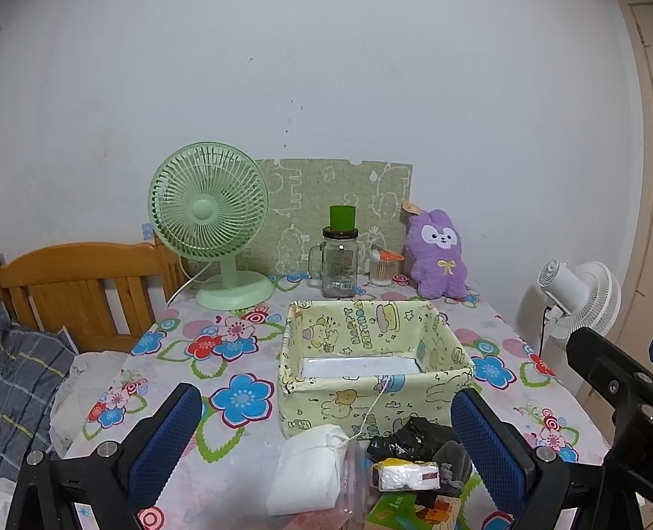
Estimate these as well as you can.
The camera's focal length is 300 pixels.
- The printed packet @ (414, 522) closer than the purple plush rabbit @ (437, 254)? Yes or no?
- Yes
- The green fan @ (210, 207) closer than the tissue pack @ (407, 476)? Yes or no?
- No
- The yellow fabric box @ (372, 364) closer than the white pouch @ (307, 476)? Yes or no?
- No
